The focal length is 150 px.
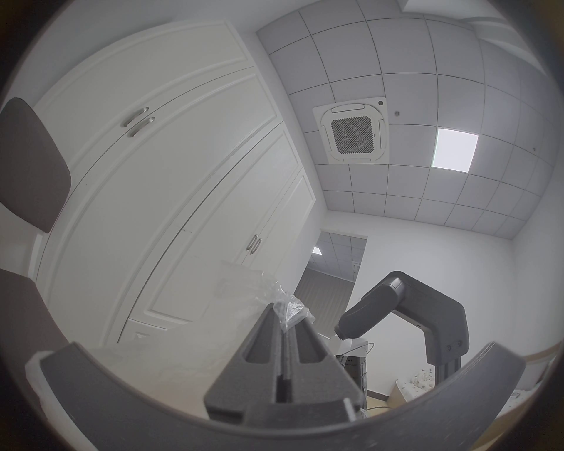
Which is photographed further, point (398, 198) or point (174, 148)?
point (398, 198)

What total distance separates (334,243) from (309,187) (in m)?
3.428

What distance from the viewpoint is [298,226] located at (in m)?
1.273

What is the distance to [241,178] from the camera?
2.437 ft

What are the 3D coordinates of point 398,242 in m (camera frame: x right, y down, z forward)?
(1.984, 0.265, 2.193)

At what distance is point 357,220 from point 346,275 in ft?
13.127

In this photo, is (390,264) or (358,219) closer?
(390,264)

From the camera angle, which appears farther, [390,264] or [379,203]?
[379,203]

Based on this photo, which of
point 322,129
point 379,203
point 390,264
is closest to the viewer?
point 322,129

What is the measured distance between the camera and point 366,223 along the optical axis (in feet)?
8.849

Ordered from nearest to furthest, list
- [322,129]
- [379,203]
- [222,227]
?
[222,227] → [322,129] → [379,203]

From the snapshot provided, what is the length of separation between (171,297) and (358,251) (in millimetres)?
4427

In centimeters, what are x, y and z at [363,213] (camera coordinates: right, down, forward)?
(162.0, -26.3, 281.9)

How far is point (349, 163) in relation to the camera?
2063mm

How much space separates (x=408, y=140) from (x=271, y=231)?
6.319 feet

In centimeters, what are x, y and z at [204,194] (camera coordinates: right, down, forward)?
(-33.1, -13.8, 60.3)

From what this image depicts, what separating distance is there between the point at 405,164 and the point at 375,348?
2.490 meters

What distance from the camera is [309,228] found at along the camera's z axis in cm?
276.4

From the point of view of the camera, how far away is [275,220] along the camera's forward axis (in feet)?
3.347

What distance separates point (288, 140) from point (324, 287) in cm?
659.0

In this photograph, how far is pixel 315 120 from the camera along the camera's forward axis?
1.788 m

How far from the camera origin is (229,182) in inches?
27.23

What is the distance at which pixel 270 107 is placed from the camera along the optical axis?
31.07 inches
